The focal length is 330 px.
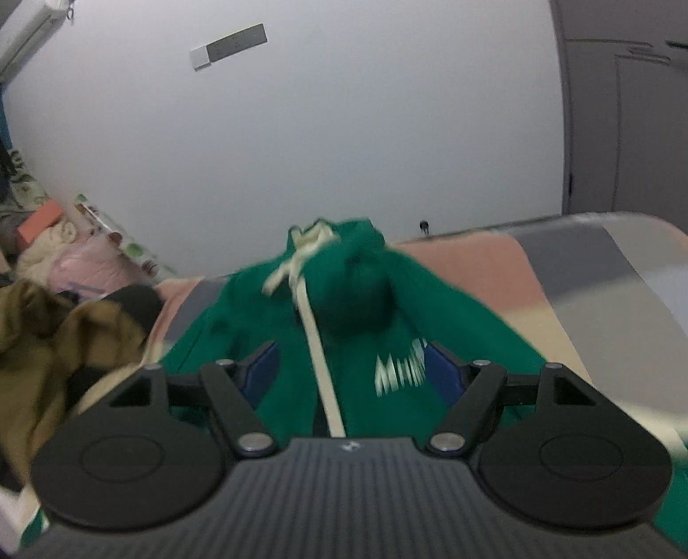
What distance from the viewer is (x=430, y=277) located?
1.094 feet

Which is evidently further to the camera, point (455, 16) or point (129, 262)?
point (129, 262)

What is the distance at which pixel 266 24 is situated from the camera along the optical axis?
1035 millimetres

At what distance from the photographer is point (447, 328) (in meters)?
0.289

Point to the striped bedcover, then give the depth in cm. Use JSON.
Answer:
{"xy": [591, 278], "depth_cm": 36.8}

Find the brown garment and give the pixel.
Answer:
(60, 331)

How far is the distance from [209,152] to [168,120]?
274 millimetres

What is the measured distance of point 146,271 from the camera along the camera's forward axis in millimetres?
1595

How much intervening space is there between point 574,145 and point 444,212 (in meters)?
0.757

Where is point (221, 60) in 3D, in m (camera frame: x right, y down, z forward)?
(-0.541, -0.948, 1.115)

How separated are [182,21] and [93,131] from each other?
758 millimetres

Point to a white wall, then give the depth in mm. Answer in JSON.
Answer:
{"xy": [325, 141], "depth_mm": 1345}

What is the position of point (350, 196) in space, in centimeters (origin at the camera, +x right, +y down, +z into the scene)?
(3.1, -38.7, 149.2)

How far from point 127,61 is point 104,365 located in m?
1.485

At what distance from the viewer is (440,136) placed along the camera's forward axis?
131.4 centimetres

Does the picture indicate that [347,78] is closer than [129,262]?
Yes

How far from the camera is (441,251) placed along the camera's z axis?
1.551 ft

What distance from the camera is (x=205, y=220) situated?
1.559 m

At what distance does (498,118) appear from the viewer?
1242 millimetres

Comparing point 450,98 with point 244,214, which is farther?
point 244,214
